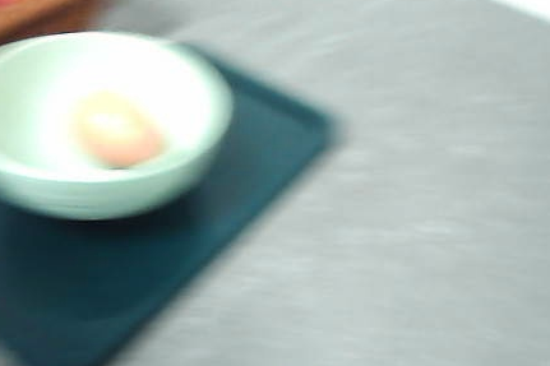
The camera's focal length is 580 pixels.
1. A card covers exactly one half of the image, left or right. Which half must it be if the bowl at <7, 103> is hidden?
left
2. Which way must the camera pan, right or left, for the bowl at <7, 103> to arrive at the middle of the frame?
left
